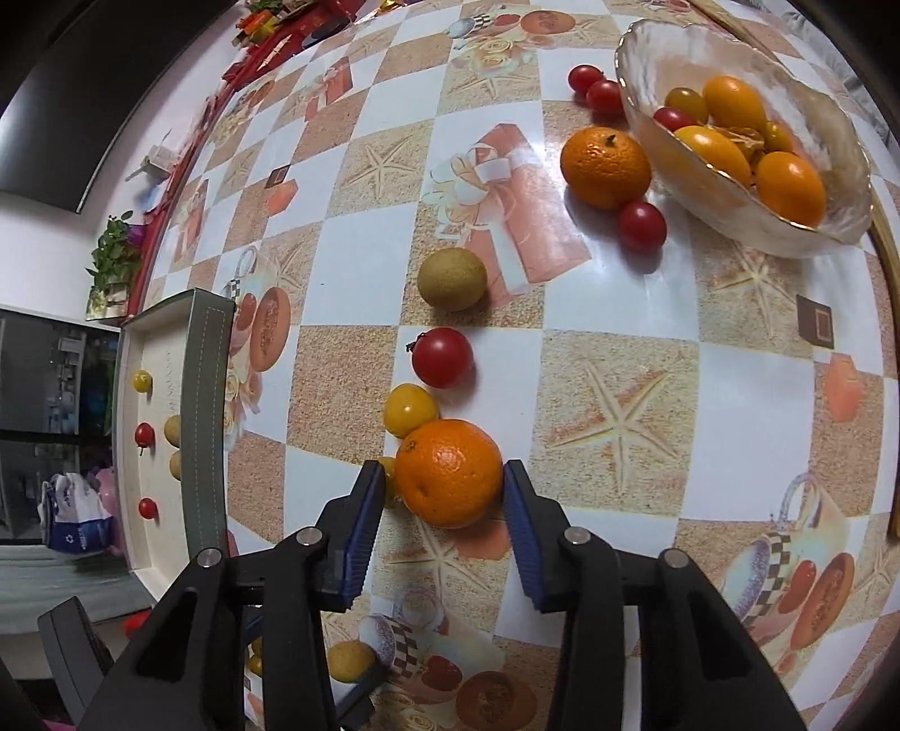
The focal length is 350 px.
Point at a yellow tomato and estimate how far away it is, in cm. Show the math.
Pixel: (409, 409)
Endpoints: (383, 422), (431, 394)
Size in the image = √((431 − 383)² + (422 − 394)²) = 56 px
Physical size ≈ 2.2 cm
Distance from the camera = focal length × physical size / size in the image = 350 × 2.2 / 56 = 13.8 cm
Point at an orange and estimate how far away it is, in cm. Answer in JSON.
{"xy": [449, 474], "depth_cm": 10.5}
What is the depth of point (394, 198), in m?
0.163
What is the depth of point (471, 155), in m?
0.147
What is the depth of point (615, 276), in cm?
11.7
